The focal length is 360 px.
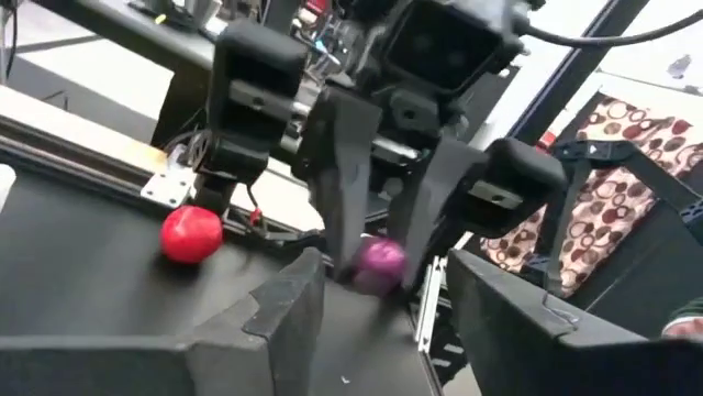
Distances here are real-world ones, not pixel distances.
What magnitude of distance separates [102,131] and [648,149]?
107.90 inches

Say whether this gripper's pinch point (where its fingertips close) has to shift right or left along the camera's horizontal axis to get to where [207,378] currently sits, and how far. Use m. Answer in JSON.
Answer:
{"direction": "left", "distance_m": 0.027}

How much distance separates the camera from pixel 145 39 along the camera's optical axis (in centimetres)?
69.5

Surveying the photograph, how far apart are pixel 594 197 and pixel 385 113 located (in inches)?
100.82

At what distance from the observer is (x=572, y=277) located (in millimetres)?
2142

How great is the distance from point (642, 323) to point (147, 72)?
4047 millimetres

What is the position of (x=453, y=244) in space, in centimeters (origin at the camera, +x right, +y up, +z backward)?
(16.5, -7.2, -59.7)

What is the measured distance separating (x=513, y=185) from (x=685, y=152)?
8.289ft

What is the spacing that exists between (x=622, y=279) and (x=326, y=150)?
2408mm

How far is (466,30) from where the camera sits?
0.152 m

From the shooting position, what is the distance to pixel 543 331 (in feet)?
0.197

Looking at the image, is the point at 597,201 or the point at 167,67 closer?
the point at 167,67

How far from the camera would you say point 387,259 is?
122 millimetres

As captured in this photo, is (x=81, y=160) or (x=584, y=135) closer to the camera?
(x=81, y=160)

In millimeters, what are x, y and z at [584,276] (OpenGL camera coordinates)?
(1366, -445, -2092)

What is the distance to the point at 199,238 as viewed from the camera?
41.4 cm

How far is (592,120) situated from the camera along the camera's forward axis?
2.477m

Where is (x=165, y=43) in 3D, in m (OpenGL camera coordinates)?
(-0.377, 0.315, -0.703)

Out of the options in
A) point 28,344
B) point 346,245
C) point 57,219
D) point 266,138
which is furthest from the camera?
point 57,219

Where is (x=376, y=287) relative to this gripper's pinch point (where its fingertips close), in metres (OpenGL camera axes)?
(-0.002, -0.012, -0.018)

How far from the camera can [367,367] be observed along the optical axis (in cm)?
45.6

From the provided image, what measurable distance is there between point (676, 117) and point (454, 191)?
2732 mm

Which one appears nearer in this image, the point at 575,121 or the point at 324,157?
the point at 324,157

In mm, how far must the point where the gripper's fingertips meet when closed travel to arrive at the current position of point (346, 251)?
27

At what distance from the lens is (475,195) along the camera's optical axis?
0.686 ft

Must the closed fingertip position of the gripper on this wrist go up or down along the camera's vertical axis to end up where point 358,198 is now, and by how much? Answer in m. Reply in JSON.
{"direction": "up", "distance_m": 0.020}

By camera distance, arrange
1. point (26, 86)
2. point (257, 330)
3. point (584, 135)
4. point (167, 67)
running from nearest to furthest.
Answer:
1. point (257, 330)
2. point (167, 67)
3. point (26, 86)
4. point (584, 135)
